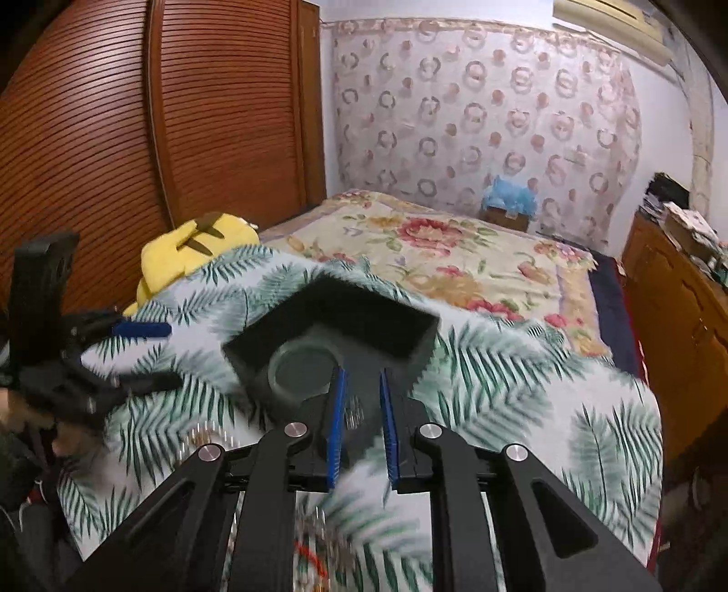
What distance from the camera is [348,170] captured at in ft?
7.045

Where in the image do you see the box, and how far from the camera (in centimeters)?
[336,337], 28.3 centimeters

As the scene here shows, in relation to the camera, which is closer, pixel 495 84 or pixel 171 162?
pixel 171 162

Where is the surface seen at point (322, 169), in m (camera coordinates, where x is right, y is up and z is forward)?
(-0.335, 1.151, 2.133)

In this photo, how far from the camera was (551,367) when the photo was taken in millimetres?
234

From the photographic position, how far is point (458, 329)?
0.285m

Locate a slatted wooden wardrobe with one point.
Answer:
(136, 136)

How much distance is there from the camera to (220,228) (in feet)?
2.251

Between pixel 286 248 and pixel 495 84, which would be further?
pixel 495 84

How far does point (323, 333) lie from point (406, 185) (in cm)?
200.1

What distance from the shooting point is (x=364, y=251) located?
1001 millimetres

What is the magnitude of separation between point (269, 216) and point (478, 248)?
910 millimetres

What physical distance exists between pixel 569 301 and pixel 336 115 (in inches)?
82.19

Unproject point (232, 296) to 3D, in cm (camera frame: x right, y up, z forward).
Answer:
(-17.5, 1.4, 34.9)

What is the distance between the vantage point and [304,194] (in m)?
1.333

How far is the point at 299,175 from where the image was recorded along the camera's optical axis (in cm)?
125.2

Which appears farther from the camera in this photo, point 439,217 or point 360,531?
point 439,217

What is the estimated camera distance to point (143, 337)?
19.8cm

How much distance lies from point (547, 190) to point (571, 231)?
13.20 inches
